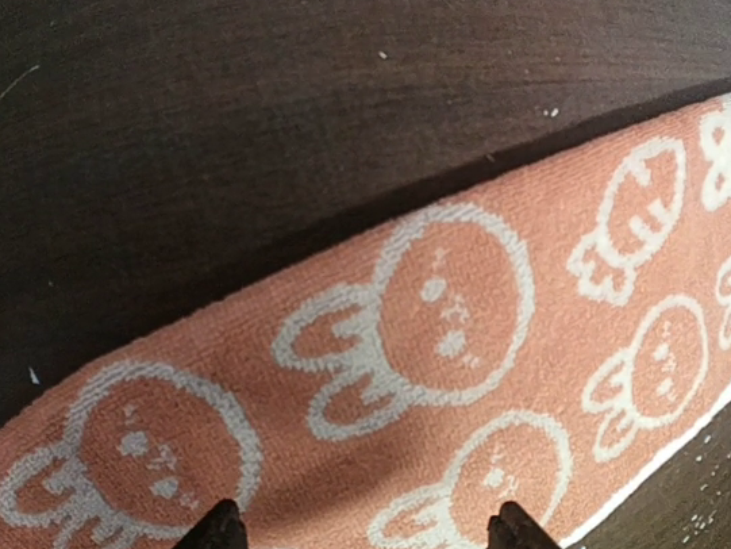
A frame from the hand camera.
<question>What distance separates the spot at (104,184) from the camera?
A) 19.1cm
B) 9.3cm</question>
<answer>B</answer>
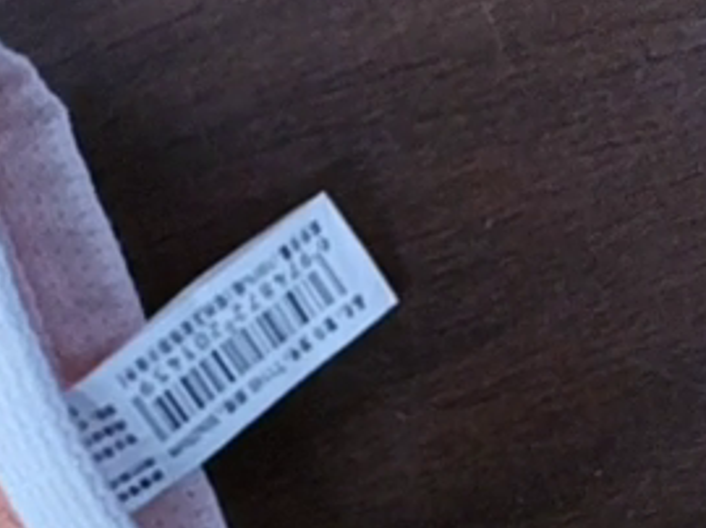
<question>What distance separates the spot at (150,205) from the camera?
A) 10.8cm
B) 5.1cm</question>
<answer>A</answer>
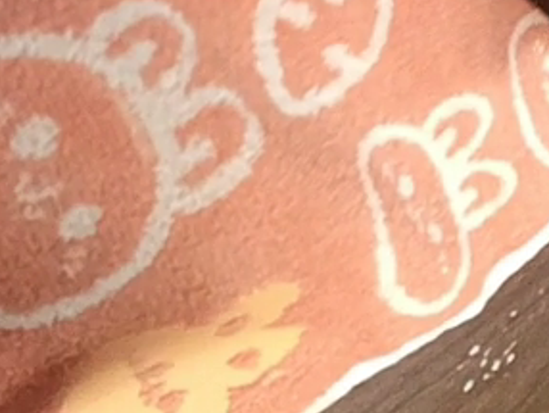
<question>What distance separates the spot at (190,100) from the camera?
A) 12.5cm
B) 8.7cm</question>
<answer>A</answer>
